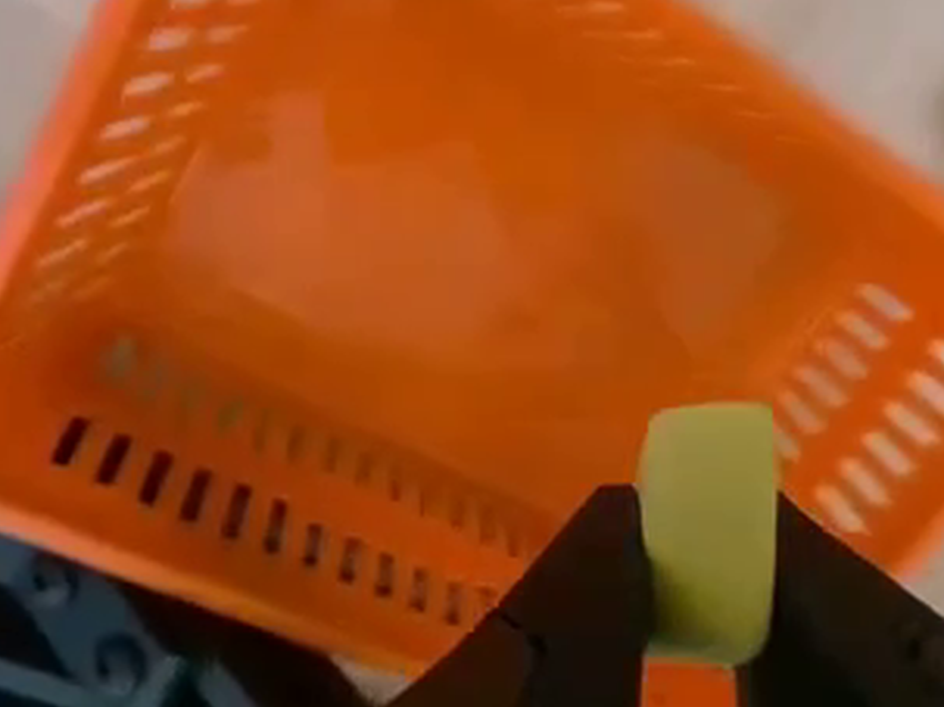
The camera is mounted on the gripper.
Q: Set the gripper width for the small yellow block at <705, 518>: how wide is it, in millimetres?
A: The physical width of the small yellow block at <705, 518> comes out to 11 millimetres.
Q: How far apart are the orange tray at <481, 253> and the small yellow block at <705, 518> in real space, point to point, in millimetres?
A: The direct distance between the orange tray at <481, 253> and the small yellow block at <705, 518> works out to 127 millimetres.
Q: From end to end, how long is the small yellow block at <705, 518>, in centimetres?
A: The length of the small yellow block at <705, 518> is about 2.2 centimetres.
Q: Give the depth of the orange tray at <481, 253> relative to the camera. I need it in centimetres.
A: The distance from the camera to the orange tray at <481, 253> is 20.4 centimetres.
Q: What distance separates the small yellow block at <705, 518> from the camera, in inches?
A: In camera coordinates, the small yellow block at <705, 518> has a depth of 3.4 inches.
